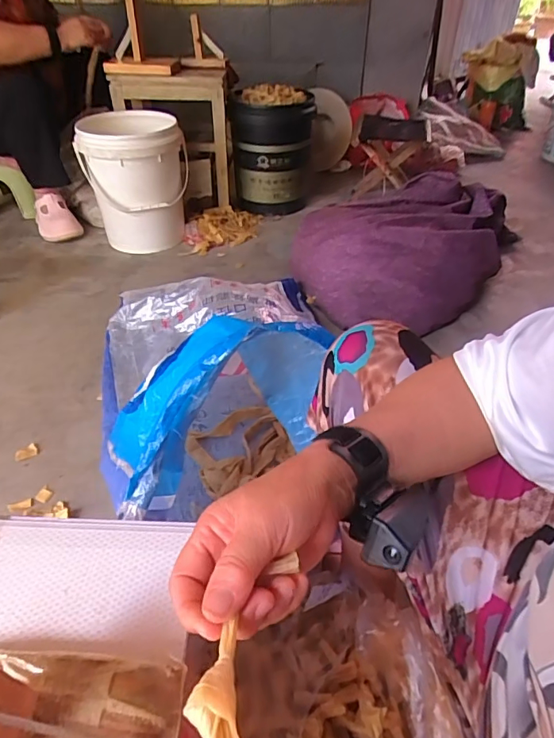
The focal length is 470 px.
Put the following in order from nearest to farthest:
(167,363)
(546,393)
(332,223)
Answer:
(546,393) → (167,363) → (332,223)

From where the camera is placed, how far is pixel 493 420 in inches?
13.88

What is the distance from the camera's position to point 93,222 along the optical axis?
161.3 cm

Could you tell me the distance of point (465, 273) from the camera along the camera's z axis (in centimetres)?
118.1

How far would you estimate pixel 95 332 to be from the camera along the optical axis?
1.186 metres

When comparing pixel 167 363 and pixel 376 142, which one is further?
pixel 376 142

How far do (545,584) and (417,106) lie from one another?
236.0cm

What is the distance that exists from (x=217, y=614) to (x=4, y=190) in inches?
71.90

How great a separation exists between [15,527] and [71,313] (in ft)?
3.138

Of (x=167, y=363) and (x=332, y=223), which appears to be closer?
(x=167, y=363)

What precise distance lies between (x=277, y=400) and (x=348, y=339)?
22.1 cm

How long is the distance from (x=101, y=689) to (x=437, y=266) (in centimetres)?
107.3

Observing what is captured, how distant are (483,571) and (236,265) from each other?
45.96 inches

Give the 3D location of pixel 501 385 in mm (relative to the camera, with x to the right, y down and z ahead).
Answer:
(166, 12, 348)

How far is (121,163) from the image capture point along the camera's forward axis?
127.6 centimetres

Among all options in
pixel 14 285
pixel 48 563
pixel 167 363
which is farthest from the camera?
pixel 14 285

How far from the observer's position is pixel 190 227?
4.885 feet

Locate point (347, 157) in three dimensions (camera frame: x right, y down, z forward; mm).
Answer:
(310, -935, 2082)

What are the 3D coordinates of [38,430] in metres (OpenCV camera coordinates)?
(-0.463, 0.120, 0.915)

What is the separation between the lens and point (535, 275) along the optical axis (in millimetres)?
1388

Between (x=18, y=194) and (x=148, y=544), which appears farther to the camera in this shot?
(x=18, y=194)

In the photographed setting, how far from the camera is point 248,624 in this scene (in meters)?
0.248

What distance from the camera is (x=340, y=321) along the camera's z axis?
1.173 meters
